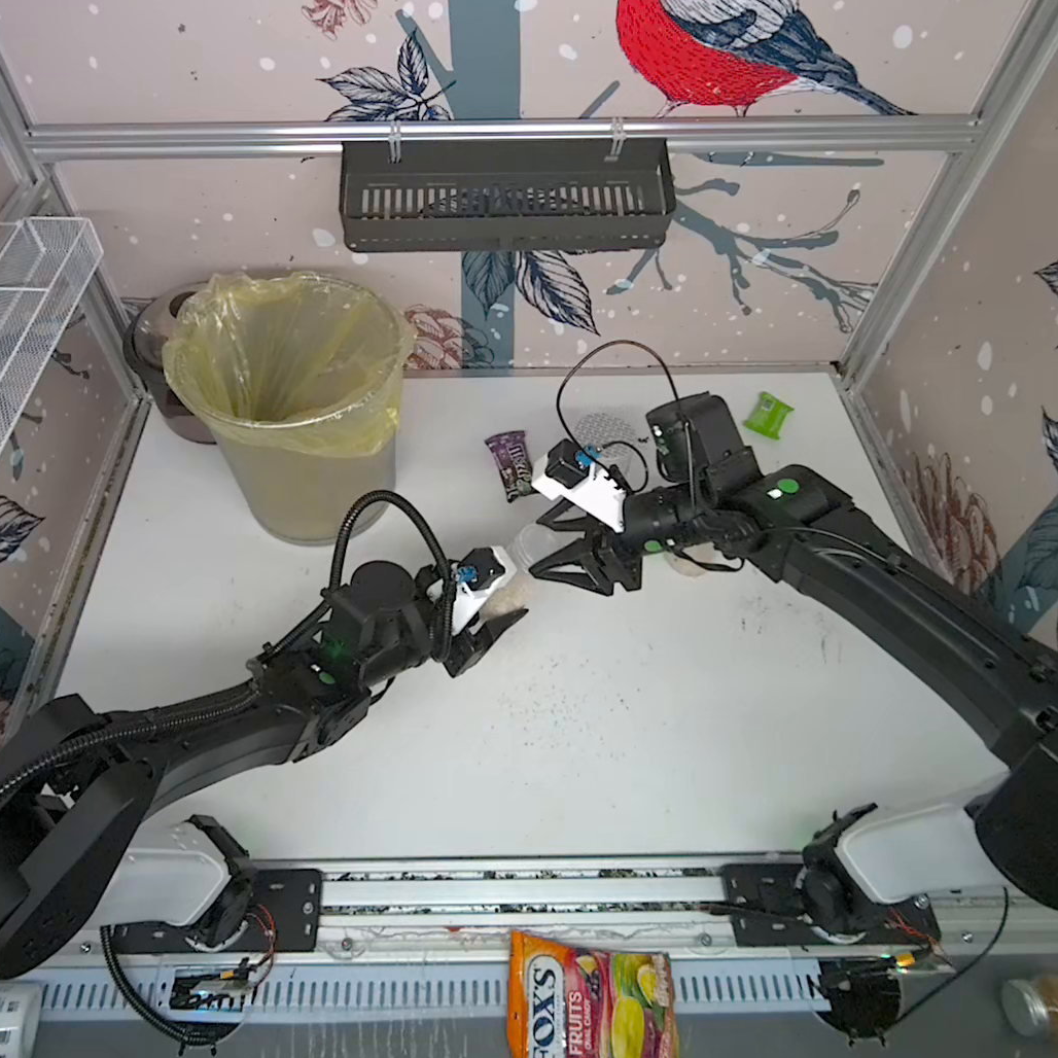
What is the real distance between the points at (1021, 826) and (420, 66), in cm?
91.6
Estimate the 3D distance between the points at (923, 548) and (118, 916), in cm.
108.2
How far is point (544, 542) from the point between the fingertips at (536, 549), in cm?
2.5
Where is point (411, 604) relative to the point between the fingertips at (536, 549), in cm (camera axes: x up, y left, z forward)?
-3.3, 12.0, -10.2
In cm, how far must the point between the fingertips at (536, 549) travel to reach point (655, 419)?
19.3
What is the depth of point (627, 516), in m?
0.677
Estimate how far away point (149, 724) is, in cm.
48.3
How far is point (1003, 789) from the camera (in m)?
0.440
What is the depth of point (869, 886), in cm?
62.4
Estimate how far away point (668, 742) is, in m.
0.868
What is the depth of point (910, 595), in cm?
49.4
